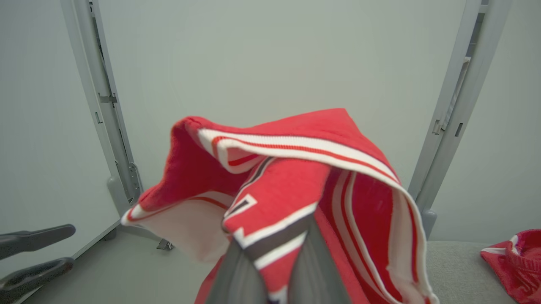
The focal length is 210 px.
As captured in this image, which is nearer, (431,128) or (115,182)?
(431,128)

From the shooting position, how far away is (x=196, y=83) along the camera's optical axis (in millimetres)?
619

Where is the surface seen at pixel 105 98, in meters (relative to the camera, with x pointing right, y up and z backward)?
(-0.554, 0.229, -0.666)

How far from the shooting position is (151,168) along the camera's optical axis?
31.89 inches

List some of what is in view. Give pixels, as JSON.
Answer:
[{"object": "jersey", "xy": [296, 190]}]

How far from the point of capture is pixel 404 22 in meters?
0.44

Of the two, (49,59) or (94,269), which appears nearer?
(49,59)

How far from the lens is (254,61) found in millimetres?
552

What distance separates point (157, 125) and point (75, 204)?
345mm

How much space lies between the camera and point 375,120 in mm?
539

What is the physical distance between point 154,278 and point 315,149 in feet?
2.56

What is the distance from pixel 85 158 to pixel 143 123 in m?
0.21

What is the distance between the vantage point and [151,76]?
25.41 inches

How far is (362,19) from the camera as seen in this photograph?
456mm

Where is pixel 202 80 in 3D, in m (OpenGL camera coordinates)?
(-0.205, 0.260, -0.610)

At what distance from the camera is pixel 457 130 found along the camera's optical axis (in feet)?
1.63

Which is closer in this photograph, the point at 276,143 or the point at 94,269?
the point at 276,143

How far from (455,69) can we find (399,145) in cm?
20.4
